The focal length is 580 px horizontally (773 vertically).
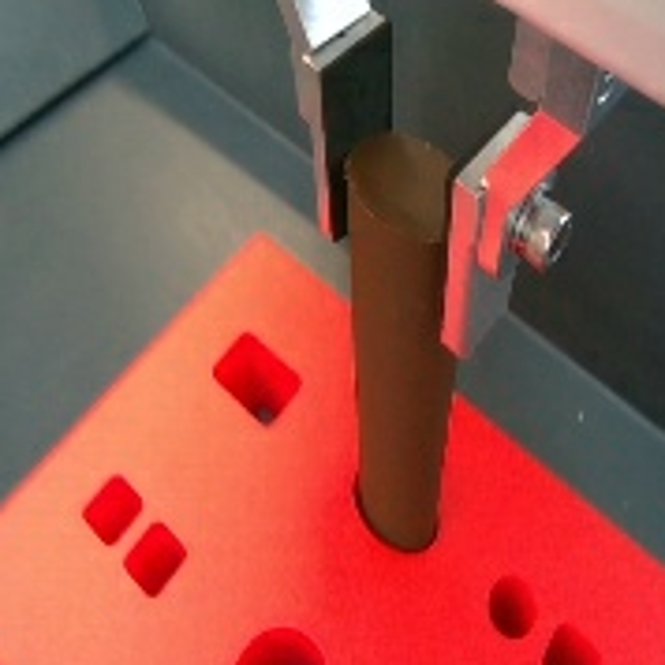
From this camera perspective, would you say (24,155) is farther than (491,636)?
Yes

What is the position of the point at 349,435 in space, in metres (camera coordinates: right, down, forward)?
(0.007, 0.033, 0.245)

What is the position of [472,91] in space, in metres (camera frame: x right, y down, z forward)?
(0.072, -0.092, 0.297)

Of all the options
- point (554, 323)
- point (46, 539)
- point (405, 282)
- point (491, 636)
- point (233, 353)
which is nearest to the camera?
point (405, 282)

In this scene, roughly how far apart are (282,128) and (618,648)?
1.021ft

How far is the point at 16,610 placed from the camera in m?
0.21

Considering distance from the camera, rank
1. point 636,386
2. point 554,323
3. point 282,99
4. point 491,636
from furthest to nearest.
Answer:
1. point 282,99
2. point 554,323
3. point 636,386
4. point 491,636

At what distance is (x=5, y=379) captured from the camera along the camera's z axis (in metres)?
0.32

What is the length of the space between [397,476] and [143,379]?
125 mm

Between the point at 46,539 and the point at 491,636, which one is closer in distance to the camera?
the point at 491,636

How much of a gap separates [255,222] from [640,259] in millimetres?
221

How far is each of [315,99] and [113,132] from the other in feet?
1.04

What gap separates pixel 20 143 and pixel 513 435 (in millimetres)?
348

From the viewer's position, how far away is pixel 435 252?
0.430 ft

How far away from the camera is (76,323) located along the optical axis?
338 mm

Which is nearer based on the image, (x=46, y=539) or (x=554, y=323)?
(x=46, y=539)

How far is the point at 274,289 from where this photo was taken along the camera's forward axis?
0.28 metres

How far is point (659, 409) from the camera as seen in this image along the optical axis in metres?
0.29

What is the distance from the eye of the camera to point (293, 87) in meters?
0.38

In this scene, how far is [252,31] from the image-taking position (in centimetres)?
38.6

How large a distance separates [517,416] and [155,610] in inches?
7.53

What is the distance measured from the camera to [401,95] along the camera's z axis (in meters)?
0.33

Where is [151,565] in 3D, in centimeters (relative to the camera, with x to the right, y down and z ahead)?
(-7.3, 7.1, 23.6)
